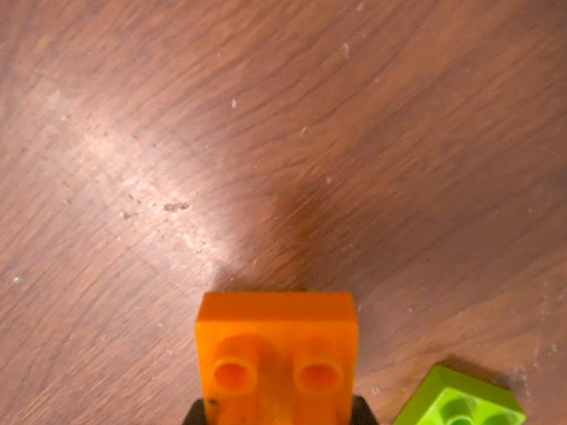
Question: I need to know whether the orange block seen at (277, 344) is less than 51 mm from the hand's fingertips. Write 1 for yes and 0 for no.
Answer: 1

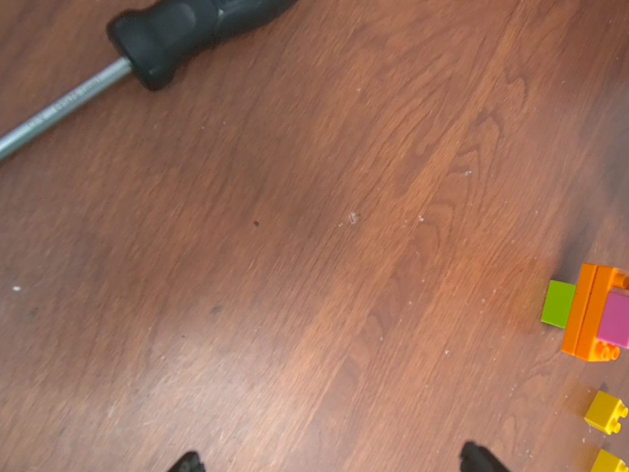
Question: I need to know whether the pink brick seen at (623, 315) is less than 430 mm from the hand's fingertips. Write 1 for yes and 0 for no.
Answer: 1

